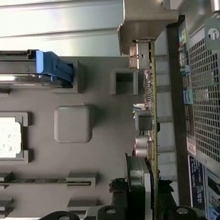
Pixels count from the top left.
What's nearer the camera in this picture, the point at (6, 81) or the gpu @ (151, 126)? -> That's the gpu @ (151, 126).
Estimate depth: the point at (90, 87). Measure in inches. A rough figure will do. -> It's about 14 in away.
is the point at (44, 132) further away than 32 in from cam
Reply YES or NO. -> NO
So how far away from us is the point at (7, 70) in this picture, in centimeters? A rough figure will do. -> Estimated at 21 cm.
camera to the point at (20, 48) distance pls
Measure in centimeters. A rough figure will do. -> Close to 37 cm.
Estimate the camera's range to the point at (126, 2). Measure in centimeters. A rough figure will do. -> Approximately 13 cm.
